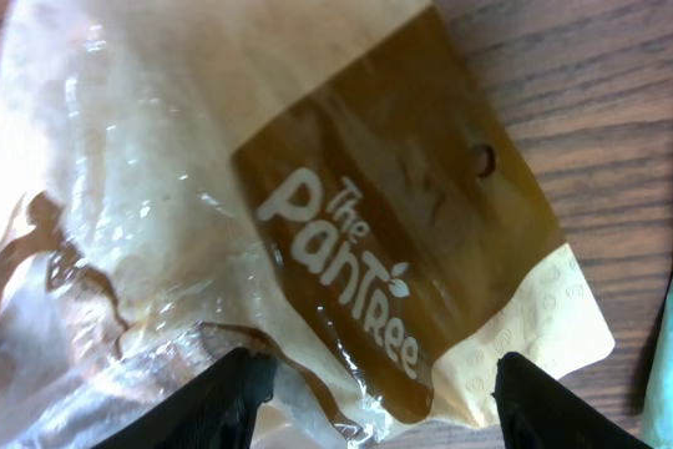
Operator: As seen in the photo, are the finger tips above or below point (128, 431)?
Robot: The finger tips appear above point (128, 431) in the photo.
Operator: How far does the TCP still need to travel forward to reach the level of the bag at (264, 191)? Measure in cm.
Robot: 2.2cm forward.
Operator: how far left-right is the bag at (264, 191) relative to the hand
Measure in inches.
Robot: Roughly 1.1in left.
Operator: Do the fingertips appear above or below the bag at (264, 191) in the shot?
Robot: The fingertips appear below the bag at (264, 191) in the shot.
